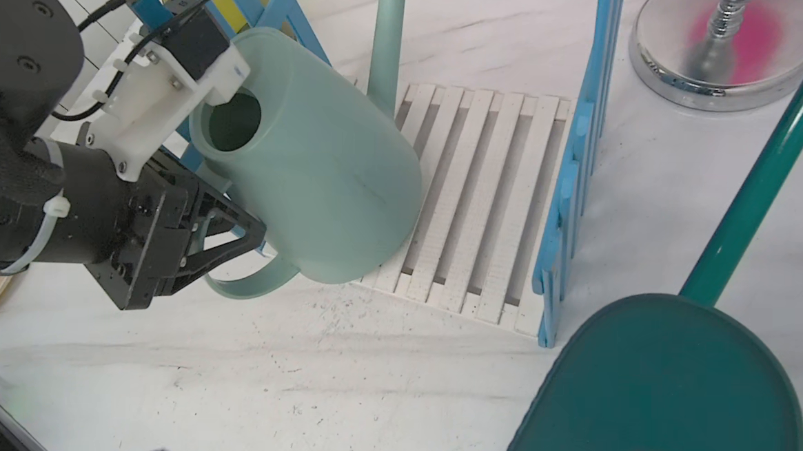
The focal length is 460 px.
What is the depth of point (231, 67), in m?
0.259
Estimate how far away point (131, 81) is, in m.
0.229
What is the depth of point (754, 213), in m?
0.248
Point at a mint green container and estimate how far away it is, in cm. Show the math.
Pixel: (316, 158)
Edge pixels: (291, 40), (322, 282)
Span in pixels = √((322 - 291)² + (282 - 40)²) = 244 px
True span ≈ 16.8 cm
Depth = focal length · true span / span in pixels = 460 · 16.8 / 244 = 31.7 cm
